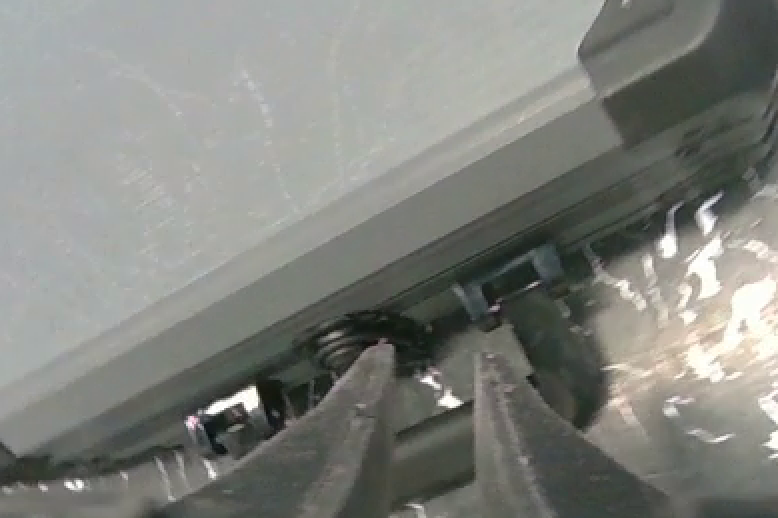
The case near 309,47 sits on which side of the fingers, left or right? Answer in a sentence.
To center on the case near 309,47, the arm must translate left.
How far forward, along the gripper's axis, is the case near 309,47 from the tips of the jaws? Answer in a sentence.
Projected onto the approach axis, the distance from the fingertips to the case near 309,47 comes to 12.0 cm.
